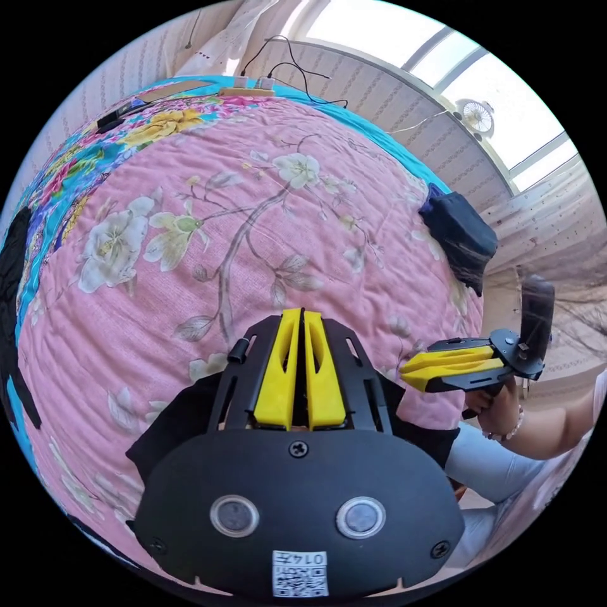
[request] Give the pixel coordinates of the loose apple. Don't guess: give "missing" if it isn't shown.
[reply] missing
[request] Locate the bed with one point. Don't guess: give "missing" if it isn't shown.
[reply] (208, 208)
